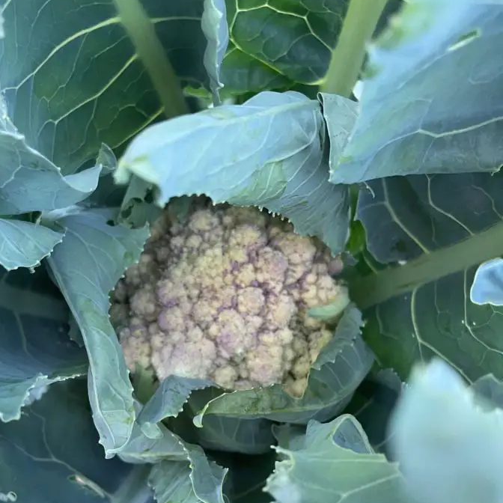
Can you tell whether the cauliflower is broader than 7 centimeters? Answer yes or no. yes
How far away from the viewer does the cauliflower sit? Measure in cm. 62.5 centimeters
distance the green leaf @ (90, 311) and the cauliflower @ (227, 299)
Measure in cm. 9.5 centimeters
